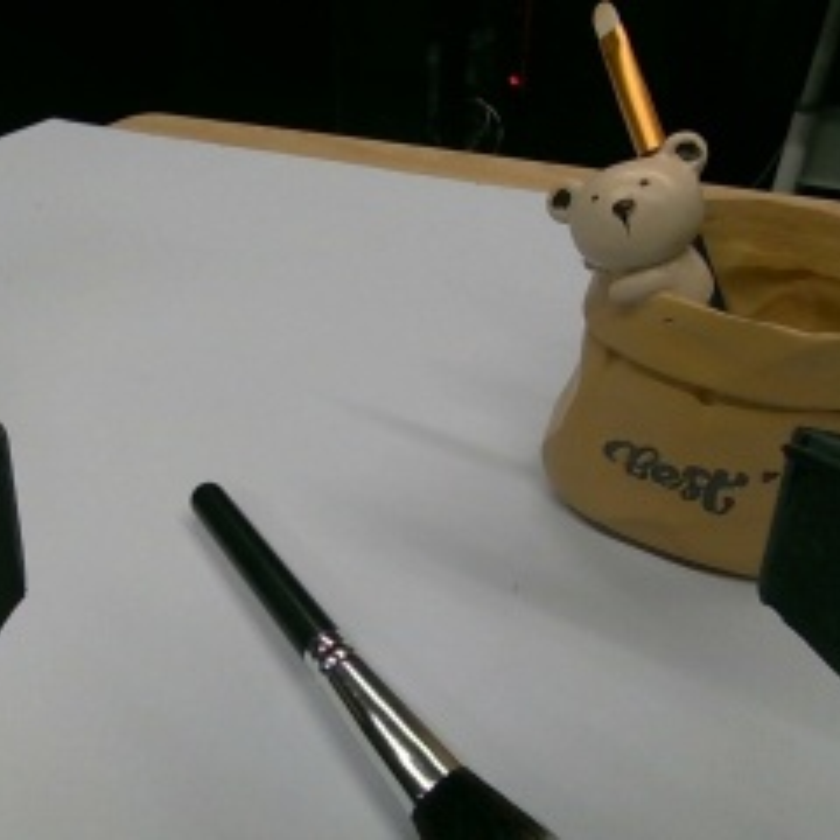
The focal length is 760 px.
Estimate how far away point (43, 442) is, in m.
0.282
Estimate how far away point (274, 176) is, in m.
0.482
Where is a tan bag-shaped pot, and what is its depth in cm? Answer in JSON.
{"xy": [701, 379], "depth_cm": 16.8}
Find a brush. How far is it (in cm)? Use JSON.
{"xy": [460, 806], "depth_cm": 14.7}
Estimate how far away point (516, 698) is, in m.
0.180
